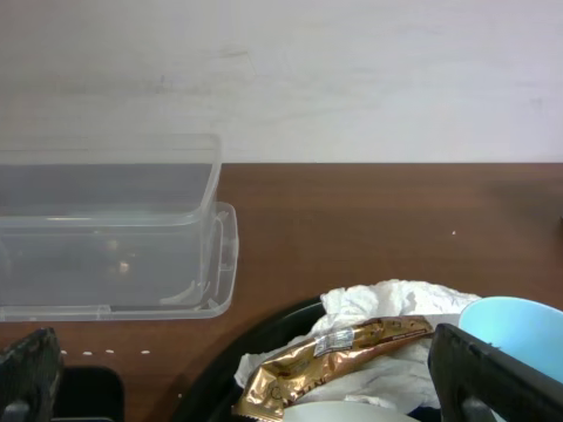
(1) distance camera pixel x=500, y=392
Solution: 7.4 centimetres
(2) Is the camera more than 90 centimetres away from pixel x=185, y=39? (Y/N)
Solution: N
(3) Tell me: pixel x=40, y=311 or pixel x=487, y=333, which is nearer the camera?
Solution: pixel x=487, y=333
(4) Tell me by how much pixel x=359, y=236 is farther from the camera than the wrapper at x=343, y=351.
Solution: 18.2 centimetres
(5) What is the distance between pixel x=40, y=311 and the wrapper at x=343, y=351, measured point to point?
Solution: 26.4 centimetres
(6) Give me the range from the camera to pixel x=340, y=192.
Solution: 54.4 centimetres
